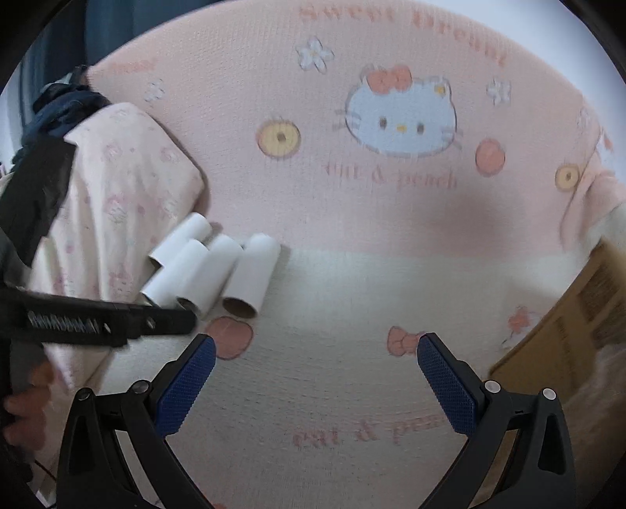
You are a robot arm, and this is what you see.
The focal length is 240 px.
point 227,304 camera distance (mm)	280
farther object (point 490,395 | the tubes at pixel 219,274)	tubes at pixel 219,274
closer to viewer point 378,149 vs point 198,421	point 198,421
